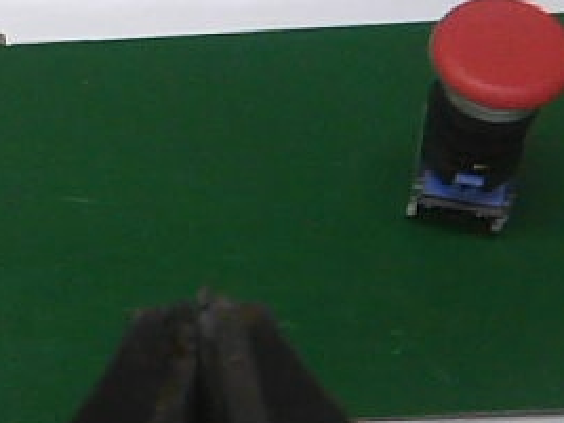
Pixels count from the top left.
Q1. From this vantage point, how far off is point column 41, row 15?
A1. Approx. 46.3 cm

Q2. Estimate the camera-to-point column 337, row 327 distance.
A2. Approx. 32.1 cm

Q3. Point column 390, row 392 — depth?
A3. Approx. 31.0 cm

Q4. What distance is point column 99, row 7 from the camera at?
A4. Approx. 46.7 cm

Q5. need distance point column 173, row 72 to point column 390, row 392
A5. Approx. 13.7 cm

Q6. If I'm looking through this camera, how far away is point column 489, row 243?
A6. Approx. 33.6 cm

